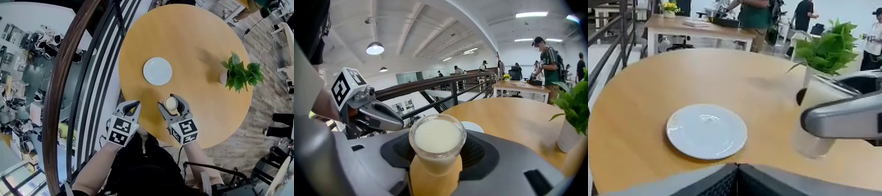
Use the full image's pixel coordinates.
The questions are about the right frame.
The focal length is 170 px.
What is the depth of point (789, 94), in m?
0.554
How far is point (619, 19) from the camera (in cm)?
128.3
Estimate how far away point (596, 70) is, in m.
0.747
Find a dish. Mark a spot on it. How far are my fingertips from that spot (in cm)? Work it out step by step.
Where the fingertips would meet: at (747, 160), depth ≈ 11.0 cm
Dish: at (707, 130), depth ≈ 31.9 cm
Forward = object depth - fingertip depth = 31.9 - 11.0 = 20.9 cm
Right of the fingertips ≈ -6.1 cm
Down from the fingertips ≈ 3.8 cm
Total distance = sqrt(forward^2 + right^2 + down^2) = sqrt(20.9^2 + (-6.1)^2 + 3.8^2) = 22.1 cm
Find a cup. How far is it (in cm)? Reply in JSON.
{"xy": [812, 148], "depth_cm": 15.5}
